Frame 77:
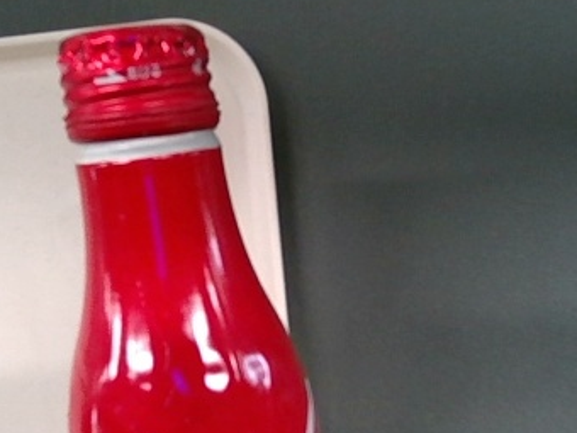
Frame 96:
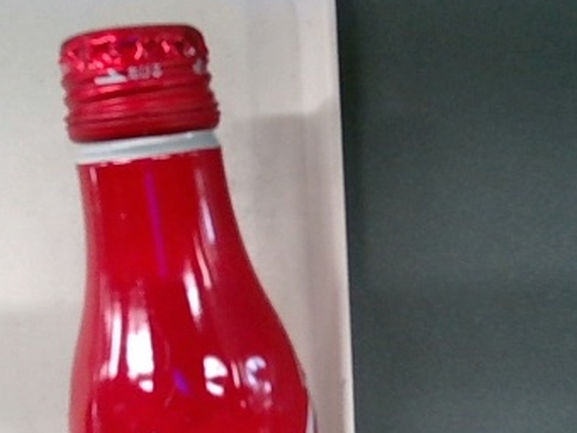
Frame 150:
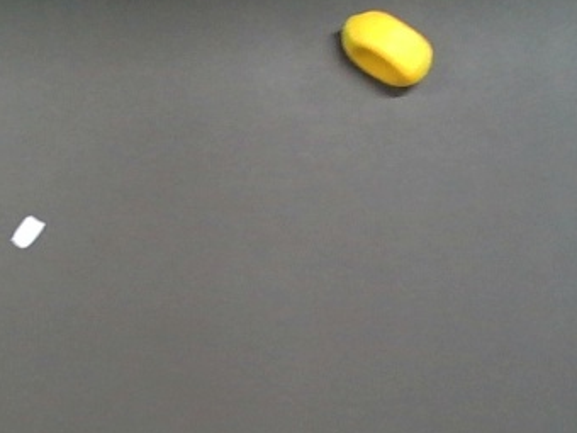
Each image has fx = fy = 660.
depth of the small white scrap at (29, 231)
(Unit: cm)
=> Approximately 60.9 cm
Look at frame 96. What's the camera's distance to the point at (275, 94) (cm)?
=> Approximately 18.8 cm
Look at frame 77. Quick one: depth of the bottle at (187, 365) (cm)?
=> Approximately 10.7 cm
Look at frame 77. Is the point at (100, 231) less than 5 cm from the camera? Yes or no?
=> No
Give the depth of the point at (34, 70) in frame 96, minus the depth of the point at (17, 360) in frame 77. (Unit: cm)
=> -5.1 cm
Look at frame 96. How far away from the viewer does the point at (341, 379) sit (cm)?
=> Approximately 18.2 cm
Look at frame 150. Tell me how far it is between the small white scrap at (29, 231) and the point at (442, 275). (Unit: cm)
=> Approximately 39.6 cm
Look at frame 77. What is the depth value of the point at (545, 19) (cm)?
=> Approximately 25.9 cm
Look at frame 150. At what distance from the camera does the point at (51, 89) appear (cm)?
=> Approximately 61.7 cm
